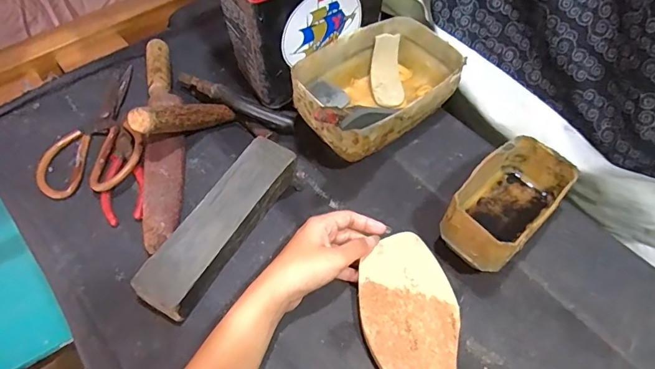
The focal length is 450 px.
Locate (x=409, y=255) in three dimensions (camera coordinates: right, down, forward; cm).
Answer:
(7.7, 6.7, 41.9)

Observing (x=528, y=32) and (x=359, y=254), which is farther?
(x=528, y=32)

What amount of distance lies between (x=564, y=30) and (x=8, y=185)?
665 millimetres

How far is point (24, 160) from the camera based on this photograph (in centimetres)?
49.1

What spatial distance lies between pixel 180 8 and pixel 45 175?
312 millimetres

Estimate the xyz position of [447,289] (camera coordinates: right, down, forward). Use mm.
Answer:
(107, 94, 400)

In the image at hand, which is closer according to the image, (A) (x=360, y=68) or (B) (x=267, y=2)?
(B) (x=267, y=2)

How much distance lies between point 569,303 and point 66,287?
18.49 inches

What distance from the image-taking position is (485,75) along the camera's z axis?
66.4 centimetres

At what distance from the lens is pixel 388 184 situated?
50.6 cm

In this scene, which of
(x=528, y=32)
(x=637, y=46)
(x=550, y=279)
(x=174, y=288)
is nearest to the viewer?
(x=174, y=288)

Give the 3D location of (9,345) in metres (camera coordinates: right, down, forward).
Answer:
(-0.449, 0.226, 0.631)

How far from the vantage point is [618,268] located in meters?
0.44

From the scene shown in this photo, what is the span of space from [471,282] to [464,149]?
0.15 m

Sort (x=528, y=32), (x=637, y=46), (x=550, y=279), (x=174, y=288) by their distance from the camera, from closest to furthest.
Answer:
(x=174, y=288) < (x=550, y=279) < (x=637, y=46) < (x=528, y=32)

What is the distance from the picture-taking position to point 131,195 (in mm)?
468

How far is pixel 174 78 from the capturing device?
592mm

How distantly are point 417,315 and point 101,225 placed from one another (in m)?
0.32

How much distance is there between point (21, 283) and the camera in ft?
2.22

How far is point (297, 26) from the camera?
0.47 meters

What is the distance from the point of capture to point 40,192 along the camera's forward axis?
469 mm

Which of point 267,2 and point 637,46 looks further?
point 637,46

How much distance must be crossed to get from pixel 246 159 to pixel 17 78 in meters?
0.36
